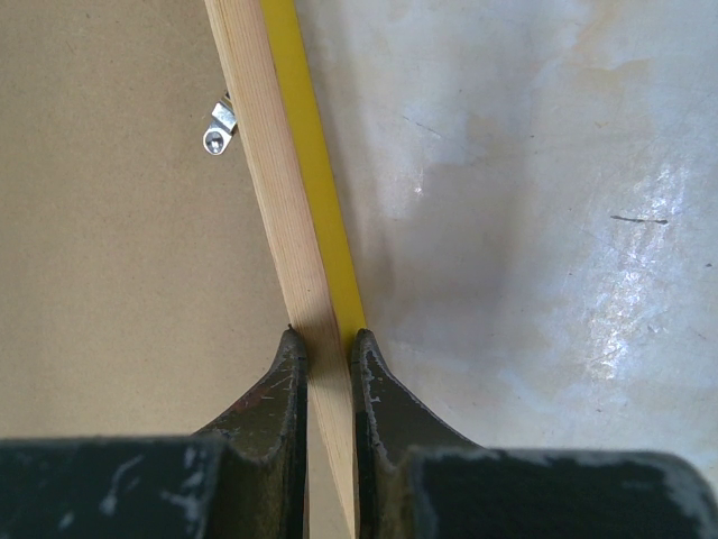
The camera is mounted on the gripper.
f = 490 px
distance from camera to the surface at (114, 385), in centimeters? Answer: 19.5 centimeters
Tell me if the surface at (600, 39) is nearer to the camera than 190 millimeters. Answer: yes
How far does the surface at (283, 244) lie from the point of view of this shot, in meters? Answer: 0.132 meters
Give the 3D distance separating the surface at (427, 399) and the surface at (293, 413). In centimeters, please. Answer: 8.1 centimeters
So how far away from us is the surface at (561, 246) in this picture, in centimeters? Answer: 12.9 centimeters
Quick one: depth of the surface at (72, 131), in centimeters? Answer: 16.4 centimeters
